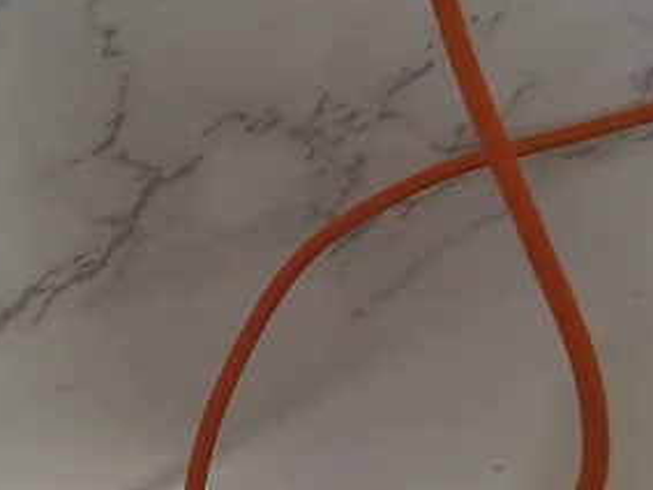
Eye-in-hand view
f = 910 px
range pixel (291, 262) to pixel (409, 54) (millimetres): 26
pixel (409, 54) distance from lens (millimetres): 98
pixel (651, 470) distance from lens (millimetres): 104
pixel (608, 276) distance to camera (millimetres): 100
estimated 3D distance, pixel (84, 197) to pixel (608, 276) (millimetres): 59
